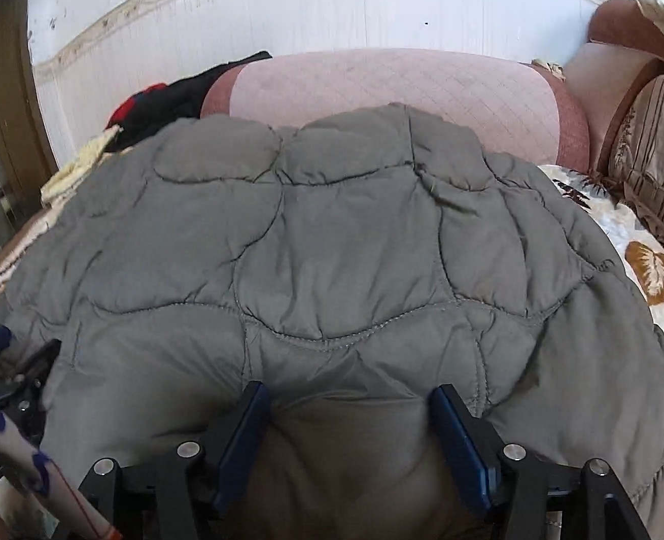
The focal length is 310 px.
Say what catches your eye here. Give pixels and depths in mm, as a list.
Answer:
- pink backrest (396, 90): 456 mm

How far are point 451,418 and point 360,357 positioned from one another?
0.04 metres

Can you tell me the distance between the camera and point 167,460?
59mm

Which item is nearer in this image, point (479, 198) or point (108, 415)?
point (108, 415)

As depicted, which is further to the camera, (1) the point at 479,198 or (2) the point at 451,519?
(1) the point at 479,198

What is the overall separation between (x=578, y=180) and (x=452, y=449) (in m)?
0.56

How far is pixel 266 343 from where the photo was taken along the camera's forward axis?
11.9cm

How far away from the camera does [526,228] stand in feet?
0.48

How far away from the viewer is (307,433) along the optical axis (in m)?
0.10

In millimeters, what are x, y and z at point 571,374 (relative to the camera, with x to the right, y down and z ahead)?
(94, 38, 91)

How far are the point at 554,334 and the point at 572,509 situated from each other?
0.08 meters

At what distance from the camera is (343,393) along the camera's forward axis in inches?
4.18

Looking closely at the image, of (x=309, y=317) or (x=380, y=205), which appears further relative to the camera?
(x=380, y=205)

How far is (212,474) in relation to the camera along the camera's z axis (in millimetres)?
58

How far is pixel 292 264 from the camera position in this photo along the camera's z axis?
141 mm

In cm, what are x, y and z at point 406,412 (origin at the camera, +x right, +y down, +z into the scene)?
(2.5, 4.8, 9.6)

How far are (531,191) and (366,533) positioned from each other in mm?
208

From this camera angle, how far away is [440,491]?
7.6 centimetres
